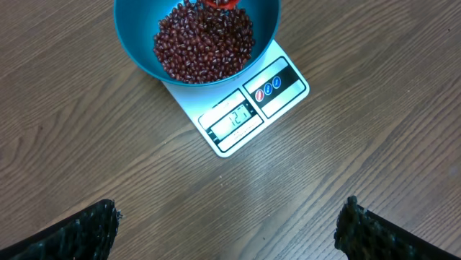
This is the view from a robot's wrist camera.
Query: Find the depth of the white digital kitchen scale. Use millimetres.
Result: 302 millimeters.
